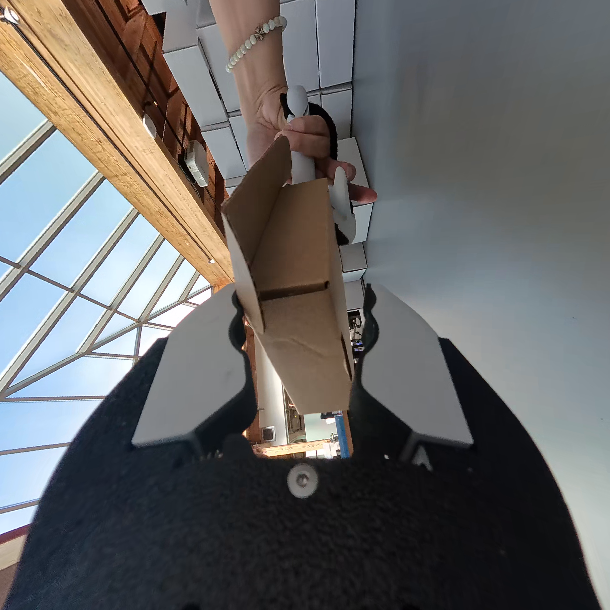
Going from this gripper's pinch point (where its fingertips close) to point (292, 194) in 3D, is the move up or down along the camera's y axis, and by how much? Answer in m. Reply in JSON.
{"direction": "up", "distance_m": 0.065}

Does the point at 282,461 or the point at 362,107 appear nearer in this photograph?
the point at 282,461

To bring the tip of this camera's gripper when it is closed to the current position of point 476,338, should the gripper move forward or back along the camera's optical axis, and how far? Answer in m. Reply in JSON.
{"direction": "forward", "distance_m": 0.051}

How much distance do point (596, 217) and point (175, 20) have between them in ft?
1.763

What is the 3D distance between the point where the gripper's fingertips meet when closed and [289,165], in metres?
0.128

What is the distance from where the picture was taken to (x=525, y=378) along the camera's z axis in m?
0.151

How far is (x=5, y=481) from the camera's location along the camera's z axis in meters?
3.375

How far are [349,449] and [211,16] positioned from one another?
71.23 inches

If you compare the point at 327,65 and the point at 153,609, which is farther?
the point at 327,65

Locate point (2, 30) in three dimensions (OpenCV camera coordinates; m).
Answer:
(-3.141, -2.857, 2.659)

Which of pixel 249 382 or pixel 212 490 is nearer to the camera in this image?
pixel 212 490

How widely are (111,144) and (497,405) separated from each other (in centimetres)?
533.3

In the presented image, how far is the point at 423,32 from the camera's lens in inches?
7.83

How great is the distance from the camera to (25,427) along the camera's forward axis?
146.20 inches

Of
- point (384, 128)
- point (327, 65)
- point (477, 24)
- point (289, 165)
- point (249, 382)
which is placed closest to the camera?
point (249, 382)

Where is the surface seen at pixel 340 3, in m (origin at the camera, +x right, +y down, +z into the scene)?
(0.047, -0.401, 0.340)

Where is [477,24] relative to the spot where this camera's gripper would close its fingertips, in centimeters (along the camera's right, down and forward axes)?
(9.7, -14.7, 0.1)

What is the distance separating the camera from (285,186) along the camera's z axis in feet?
0.610

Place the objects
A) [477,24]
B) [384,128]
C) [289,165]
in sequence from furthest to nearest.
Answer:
[384,128]
[289,165]
[477,24]

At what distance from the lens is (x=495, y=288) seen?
0.539 ft

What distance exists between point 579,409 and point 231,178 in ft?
1.982

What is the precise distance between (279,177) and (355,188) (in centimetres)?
14.4

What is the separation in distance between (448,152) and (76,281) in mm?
5976

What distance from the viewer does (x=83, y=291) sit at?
4.626 m

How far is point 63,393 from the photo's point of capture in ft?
14.177

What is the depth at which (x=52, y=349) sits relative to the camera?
4315mm

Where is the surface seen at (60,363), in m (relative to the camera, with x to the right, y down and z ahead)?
(-4.161, 1.004, 4.361)
